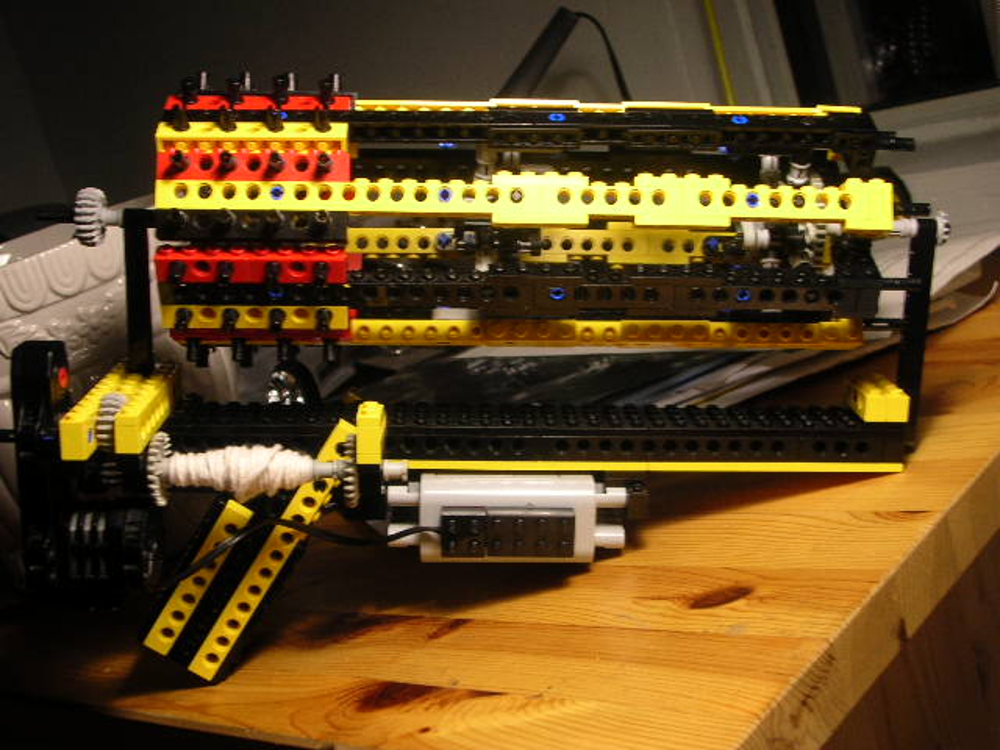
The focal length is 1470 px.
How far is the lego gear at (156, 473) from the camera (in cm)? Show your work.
Edges: (162, 431), (156, 505)
Actual size: about 2.5 cm
Size in the image = sqrt((162 - 156)^2 + (505 - 431)^2) = 74 px
Distance = focal length * actual size / size in the image = 1470 * 2.5 / 74 = 49.7 cm
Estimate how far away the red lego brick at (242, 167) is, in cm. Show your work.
Edges: (157, 164), (350, 166)
Actual size: about 6.5 cm
Size in the image = sqrt((350 - 157)^2 + (166 - 164)^2) = 193 px
Distance = focal length * actual size / size in the image = 1470 * 6.5 / 193 = 49.5 cm
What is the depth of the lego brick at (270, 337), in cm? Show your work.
Edges: (172, 336), (349, 336)
Actual size: about 6.3 cm
Size in the image = 349 - 172 = 177 px
Distance = focal length * actual size / size in the image = 1470 * 6.3 / 177 = 52.3 cm
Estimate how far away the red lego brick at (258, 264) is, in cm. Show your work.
Edges: (154, 265), (362, 265)
Actual size: about 7.0 cm
Size in the image = 362 - 154 = 208 px
Distance = focal length * actual size / size in the image = 1470 * 7.0 / 208 = 49.5 cm
